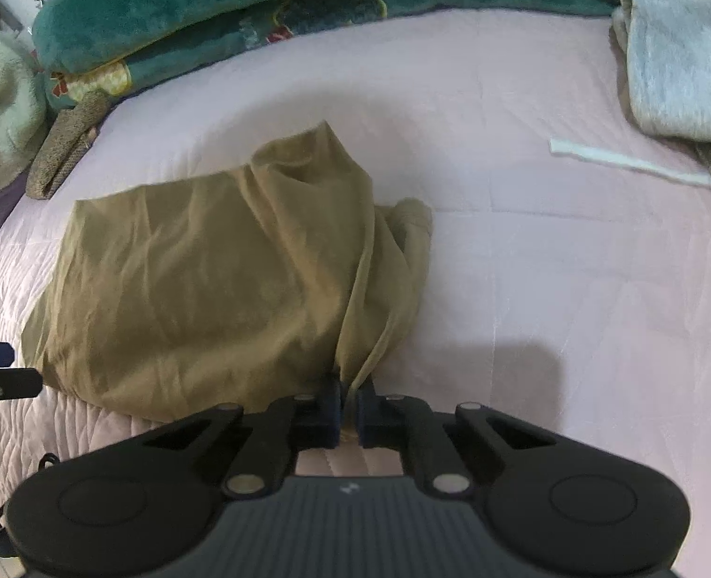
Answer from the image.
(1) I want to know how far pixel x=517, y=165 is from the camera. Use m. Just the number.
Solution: 0.235
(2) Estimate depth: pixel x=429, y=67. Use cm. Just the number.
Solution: 30.8
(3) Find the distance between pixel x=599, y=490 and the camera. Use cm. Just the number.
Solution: 4.5
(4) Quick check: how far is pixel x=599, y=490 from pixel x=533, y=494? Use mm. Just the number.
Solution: 14
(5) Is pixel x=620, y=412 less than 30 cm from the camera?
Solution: Yep.
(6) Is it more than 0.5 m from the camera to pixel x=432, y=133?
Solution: Nope.
